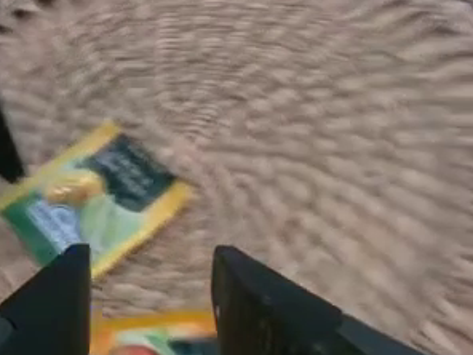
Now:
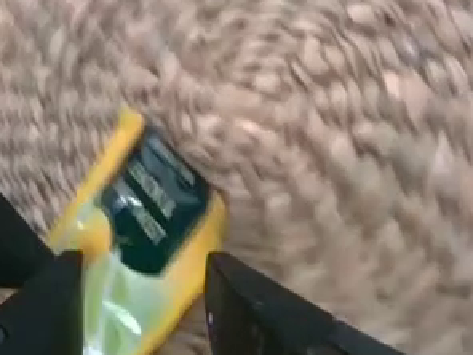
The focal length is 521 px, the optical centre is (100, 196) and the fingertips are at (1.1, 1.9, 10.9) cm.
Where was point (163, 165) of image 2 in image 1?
[138, 164]
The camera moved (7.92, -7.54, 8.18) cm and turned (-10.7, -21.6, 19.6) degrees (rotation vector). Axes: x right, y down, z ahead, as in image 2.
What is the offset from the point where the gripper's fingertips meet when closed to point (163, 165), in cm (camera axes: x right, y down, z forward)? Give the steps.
In image 1: (138, 164)
Lens distortion: small
With the camera's turn undone = (138, 164) rotated by (10.7, 21.6, -19.6) degrees = (319, 7)
Disparity in y = 7 − 165 = -158 px
Pixels from centre = 7 − 196 = -189 px
Depth = (focal length × move down − pixels from centre × move ahead) / disparity = (521 × (-7.54) − (-189) × 8.18) / (-158) = (-3928.34 − (-1546.02)) / (-158) = -2382.32 / (-158) = 15.1 cm
Right of the camera = (x − centre x) × depth / focal length = (163 − 100) × 15.1 / 521 = 1.8 cm
Down from the camera = (y − centre y) × depth / focal length = (165 − 196) × 15.1 / 521 = -0.9 cm
Offset = (right, down, depth) − fingertips = (1.8, -0.9, 15.1) − (1.1, 1.9, 10.9) = (0.7, -2.8, 4.2) cm
If I closed now, would that point be between the fingertips? no
